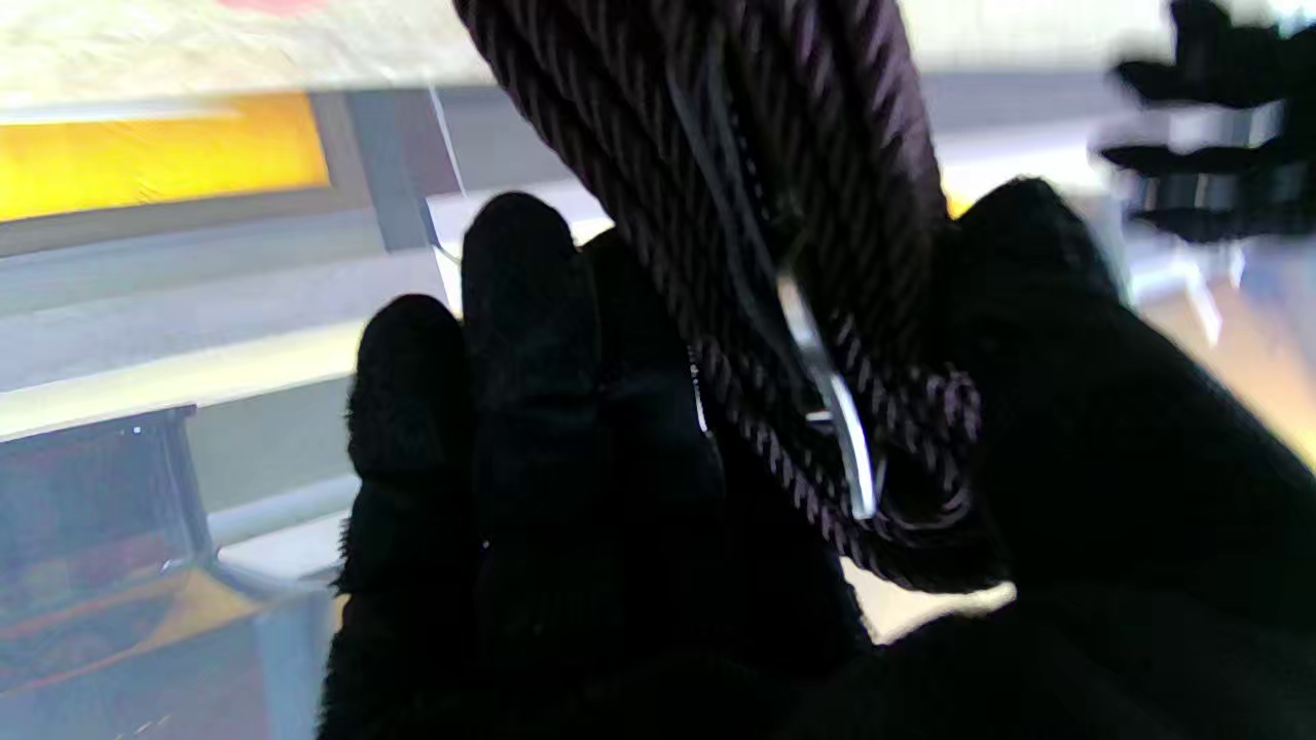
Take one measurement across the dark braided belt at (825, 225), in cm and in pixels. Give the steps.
Actual size ≈ 4.1 cm
Endpoints: (675, 324), (934, 155)
Apparent size = √((934 - 675)² + (324 - 155)²) = 309 px
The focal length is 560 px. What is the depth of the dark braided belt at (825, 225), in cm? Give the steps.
Depth = focal length × actual size / apparent size = 560 × 4.1 / 309 = 7.4 cm
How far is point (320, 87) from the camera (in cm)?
34.7
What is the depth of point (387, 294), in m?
0.339
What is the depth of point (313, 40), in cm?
30.5
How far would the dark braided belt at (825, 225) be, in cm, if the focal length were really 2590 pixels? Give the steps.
Depth = focal length × actual size / apparent size = 2590 × 4.1 / 309 = 34.4 cm
